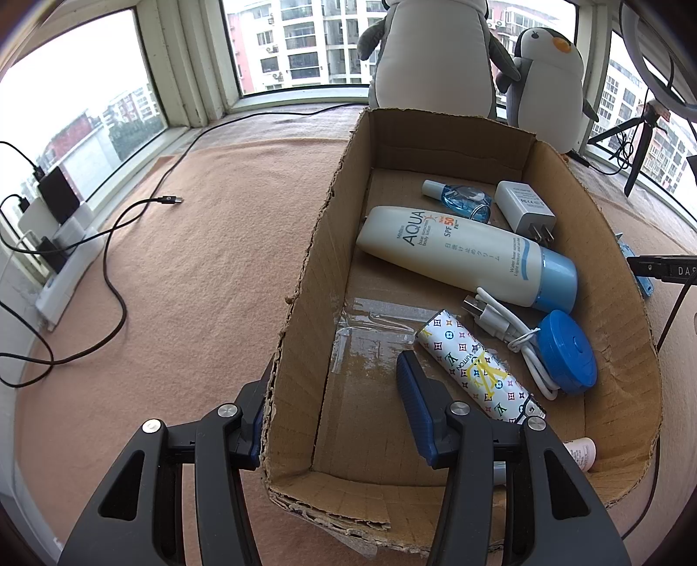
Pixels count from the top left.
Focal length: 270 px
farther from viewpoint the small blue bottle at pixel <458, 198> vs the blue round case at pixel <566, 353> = the small blue bottle
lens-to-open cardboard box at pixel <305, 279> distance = 3.6 in
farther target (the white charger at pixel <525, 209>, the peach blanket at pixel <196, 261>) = the peach blanket
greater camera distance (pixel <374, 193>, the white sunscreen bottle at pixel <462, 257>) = pixel <374, 193>
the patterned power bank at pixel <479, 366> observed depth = 4.3 in
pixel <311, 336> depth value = 3.9 in
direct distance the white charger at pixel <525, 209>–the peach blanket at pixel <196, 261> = 9.7 in
